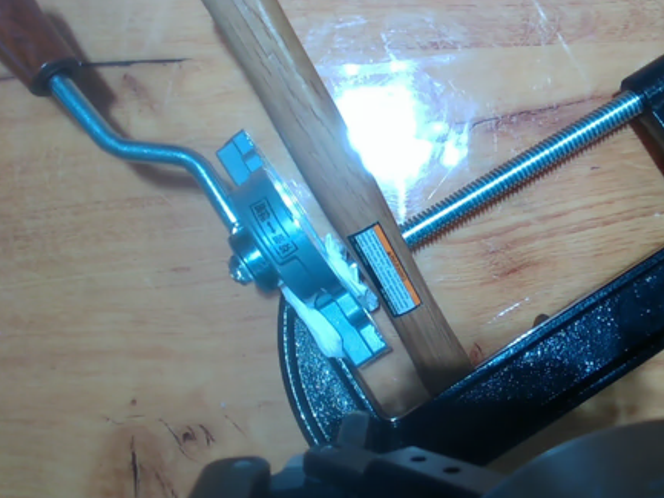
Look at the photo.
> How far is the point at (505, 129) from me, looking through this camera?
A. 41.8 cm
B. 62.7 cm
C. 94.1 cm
A
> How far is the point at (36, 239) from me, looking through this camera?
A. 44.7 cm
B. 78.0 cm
A
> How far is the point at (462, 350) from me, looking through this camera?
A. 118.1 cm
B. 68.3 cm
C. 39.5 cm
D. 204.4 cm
C
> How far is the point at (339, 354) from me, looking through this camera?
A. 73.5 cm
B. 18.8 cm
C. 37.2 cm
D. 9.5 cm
C
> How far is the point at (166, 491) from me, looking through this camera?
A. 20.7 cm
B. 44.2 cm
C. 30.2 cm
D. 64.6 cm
B
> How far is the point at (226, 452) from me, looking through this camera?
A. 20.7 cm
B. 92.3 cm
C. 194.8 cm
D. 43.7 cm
D
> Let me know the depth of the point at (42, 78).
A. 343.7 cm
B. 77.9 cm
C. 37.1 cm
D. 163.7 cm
C
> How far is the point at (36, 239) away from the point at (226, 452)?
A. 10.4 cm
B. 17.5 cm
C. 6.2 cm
B
